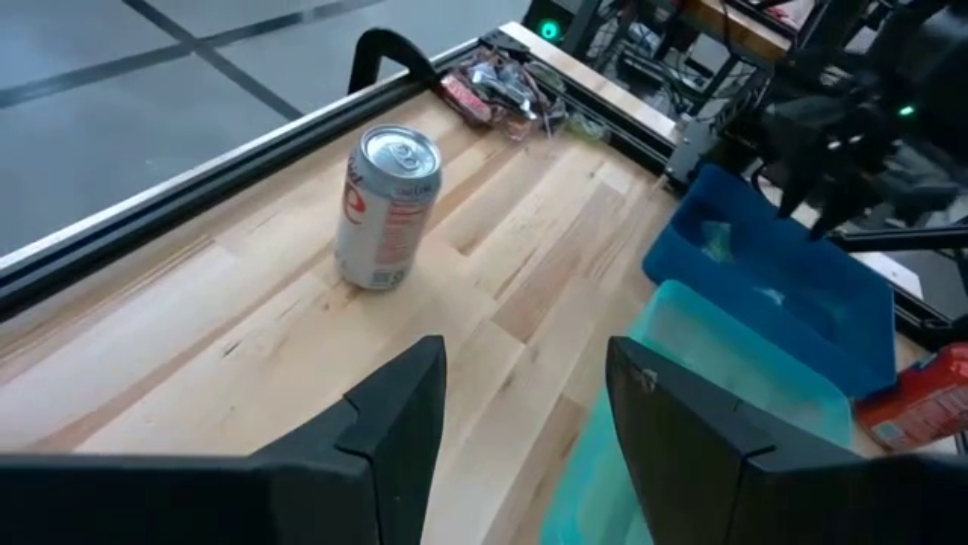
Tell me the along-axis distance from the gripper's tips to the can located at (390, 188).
22.4 centimeters
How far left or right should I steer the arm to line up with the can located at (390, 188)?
7.4 centimeters to the left
